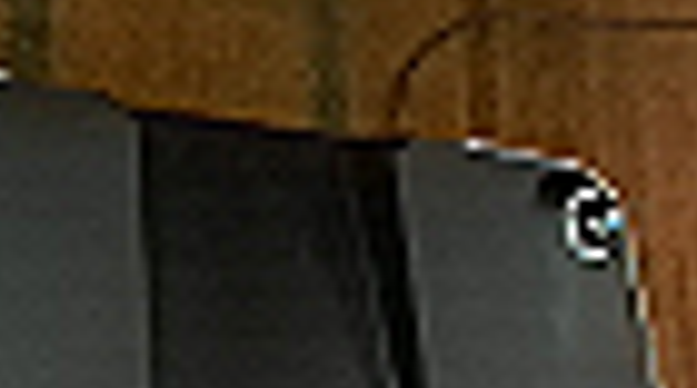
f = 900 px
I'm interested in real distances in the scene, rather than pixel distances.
The segment joining the spot at (54,34) and the spot at (383,383) has a length of 444 millimetres.
Seen from the camera, the spot at (463,233) lies at a depth of 641 millimetres.
Comparing the spot at (592,373) and the spot at (293,263), the more distant object is the spot at (592,373).
The estimated depth of the spot at (54,34) from the camera is 801 millimetres.
